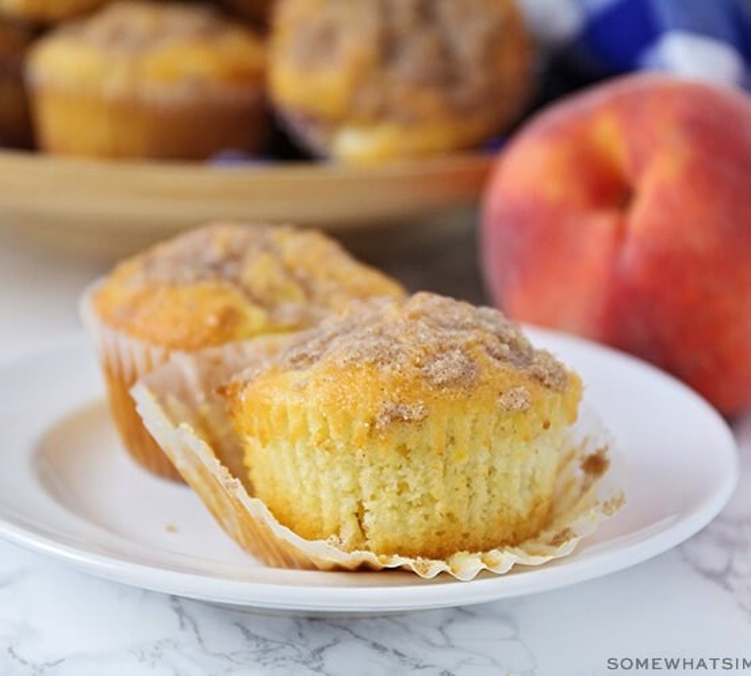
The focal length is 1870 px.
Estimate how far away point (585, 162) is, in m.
0.494
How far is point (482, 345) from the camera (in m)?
0.369
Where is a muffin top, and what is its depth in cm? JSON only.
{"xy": [412, 363], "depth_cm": 36.1}
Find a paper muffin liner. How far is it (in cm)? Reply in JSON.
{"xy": [275, 544], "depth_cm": 36.8}
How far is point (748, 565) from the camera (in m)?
0.397
